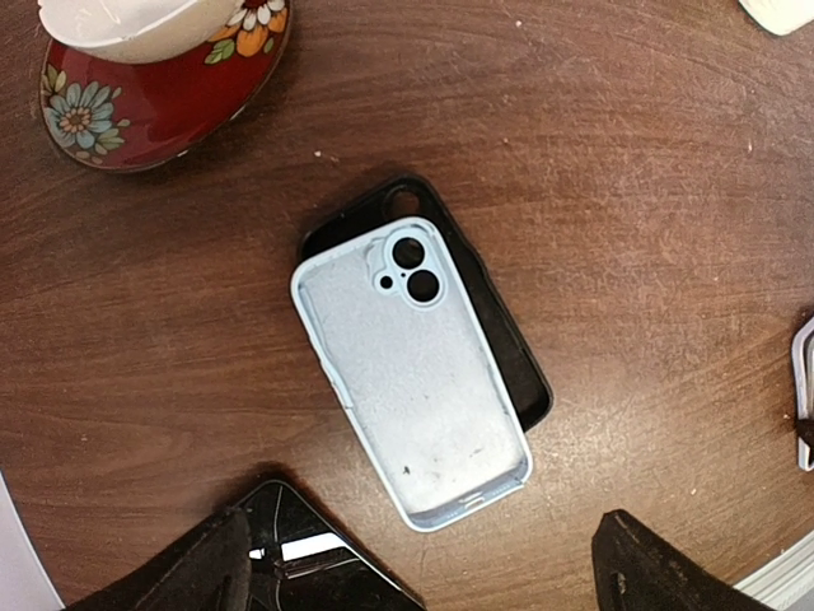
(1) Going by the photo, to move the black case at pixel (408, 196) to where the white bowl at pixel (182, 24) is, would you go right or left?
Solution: left
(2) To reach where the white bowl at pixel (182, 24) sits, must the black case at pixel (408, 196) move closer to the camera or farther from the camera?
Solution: closer
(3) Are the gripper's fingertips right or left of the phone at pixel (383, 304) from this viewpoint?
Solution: right
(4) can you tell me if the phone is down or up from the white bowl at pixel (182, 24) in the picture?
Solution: down
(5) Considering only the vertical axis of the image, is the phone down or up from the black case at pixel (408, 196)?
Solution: down
